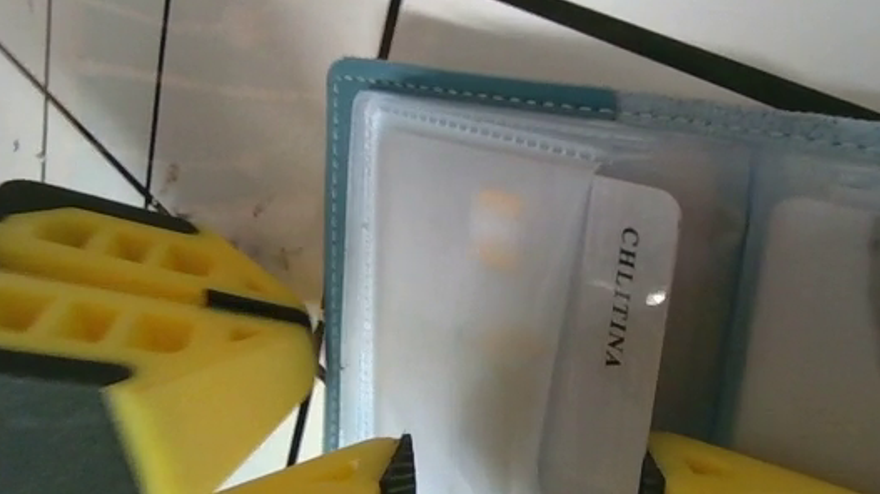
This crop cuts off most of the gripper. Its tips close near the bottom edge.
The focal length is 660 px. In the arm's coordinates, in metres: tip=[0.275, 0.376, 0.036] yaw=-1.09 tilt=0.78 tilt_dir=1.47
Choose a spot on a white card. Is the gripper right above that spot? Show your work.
White card: at (623, 321)
Going straight down, the gripper lands at: (540, 459)
Error right in the picture ≈ 0.014 m
Error up in the picture ≈ 0.022 m
Picture right, in the arm's axes = (cos(yaw), sin(yaw)) = (cos(-1.09), sin(-1.09)) = (0.462, -0.887)
Picture up, in the arm's axes = (-sin(yaw), cos(yaw)) = (0.887, 0.462)
Move = error right × picture right + error up × picture up = 0.014 × (0.462, -0.887) + 0.022 × (0.887, 0.462) = (0.026, -0.002) m
Goal = tip + move = (0.275, 0.376) + (0.026, -0.002) = (0.301, 0.374) m
Length of the move = √(0.026² + (-0.002)²) = 0.026 m
Lined up (within 0.02 m)? 0.026 ≥ 0.02, so no
